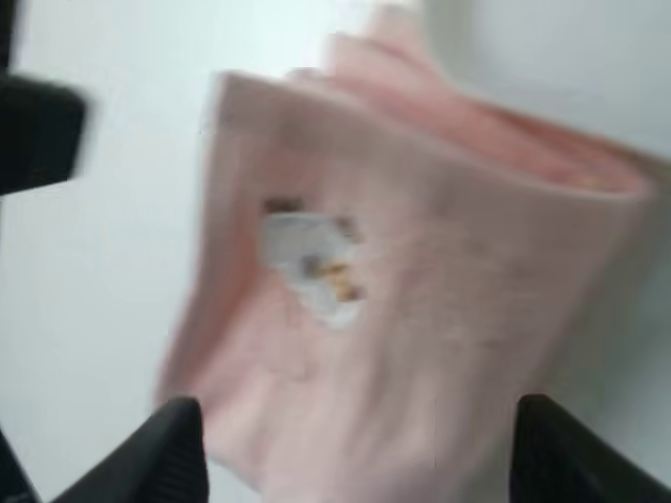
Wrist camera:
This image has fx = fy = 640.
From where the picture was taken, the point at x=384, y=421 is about 19.6 cm away.
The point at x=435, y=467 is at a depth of 18.8 cm.
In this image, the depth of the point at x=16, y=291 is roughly 47.0 cm.
